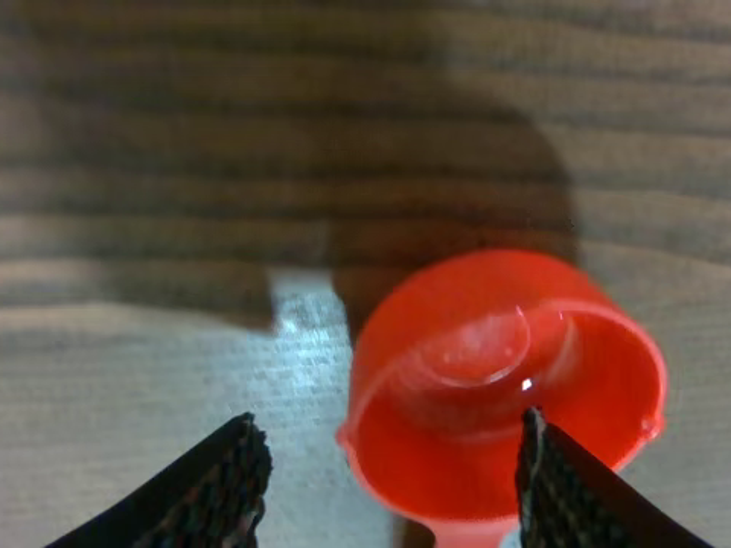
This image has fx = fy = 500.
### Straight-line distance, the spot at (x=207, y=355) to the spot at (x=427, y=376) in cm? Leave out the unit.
5.2

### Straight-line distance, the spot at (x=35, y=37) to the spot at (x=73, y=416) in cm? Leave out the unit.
8.4

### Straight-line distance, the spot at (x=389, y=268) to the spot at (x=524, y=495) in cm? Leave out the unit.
5.5

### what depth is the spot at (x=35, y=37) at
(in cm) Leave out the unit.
9.1

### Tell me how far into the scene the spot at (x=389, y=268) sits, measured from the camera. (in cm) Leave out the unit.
11.5

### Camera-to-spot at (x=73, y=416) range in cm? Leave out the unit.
12.3

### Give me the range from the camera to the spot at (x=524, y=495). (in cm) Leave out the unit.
9.6

